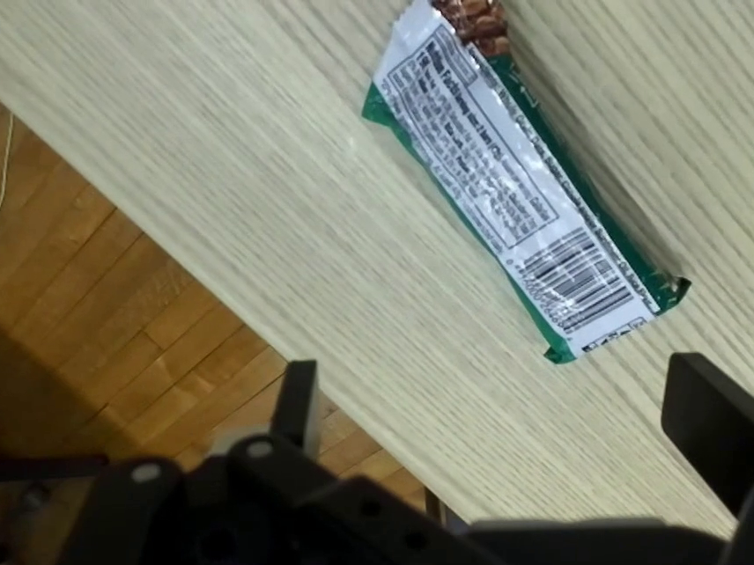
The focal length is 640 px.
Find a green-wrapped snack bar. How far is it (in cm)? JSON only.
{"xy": [511, 190], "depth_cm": 19.9}
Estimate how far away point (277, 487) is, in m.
0.101
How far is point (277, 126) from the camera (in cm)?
22.9
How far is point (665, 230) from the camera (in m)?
0.220
